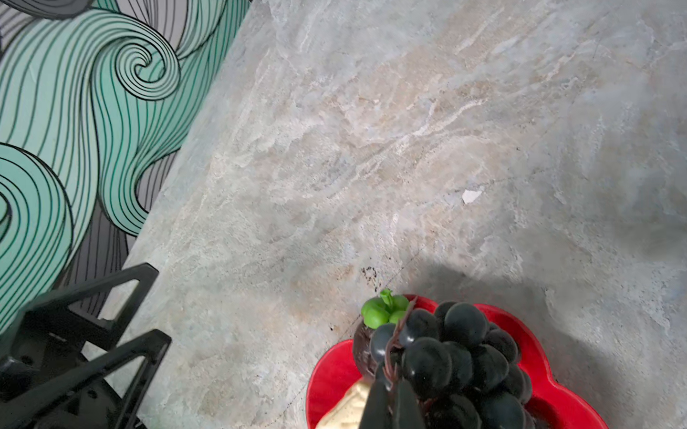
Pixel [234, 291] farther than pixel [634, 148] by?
approx. 211 millimetres

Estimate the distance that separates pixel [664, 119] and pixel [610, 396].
approx. 233 millimetres

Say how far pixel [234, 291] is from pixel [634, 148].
approx. 489 millimetres

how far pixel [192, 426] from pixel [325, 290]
approx. 239 millimetres

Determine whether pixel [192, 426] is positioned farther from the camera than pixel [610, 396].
yes

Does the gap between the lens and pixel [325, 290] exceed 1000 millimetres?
no

